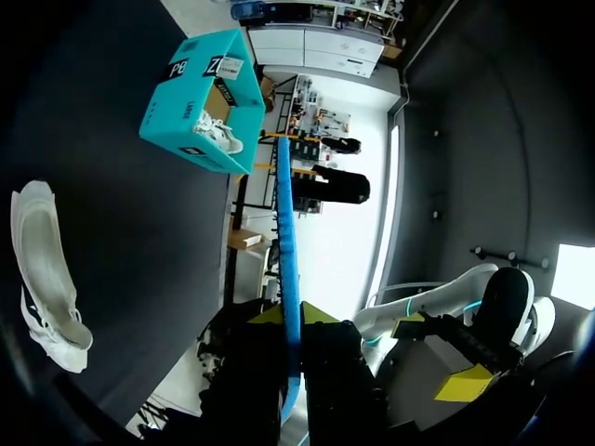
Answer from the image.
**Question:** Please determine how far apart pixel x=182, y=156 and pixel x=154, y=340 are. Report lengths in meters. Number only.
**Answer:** 0.52

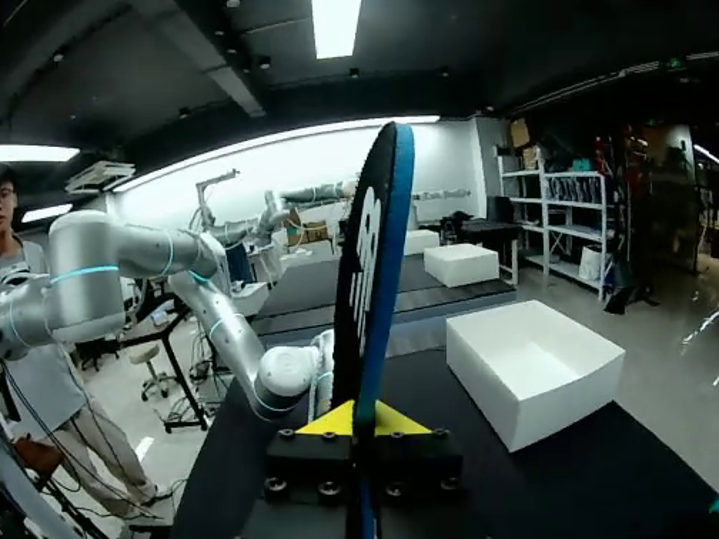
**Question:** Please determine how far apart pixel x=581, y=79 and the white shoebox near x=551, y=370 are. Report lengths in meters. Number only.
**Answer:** 3.96

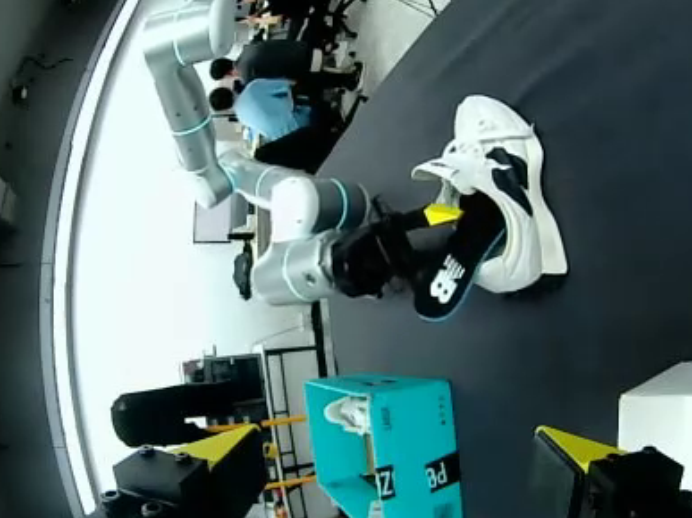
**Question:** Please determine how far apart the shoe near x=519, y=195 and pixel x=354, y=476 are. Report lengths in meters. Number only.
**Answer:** 0.83

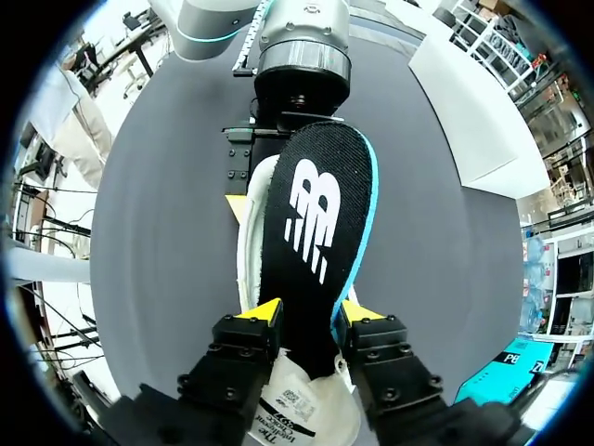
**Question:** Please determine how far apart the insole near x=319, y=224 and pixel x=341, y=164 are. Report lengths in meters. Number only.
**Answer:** 0.03

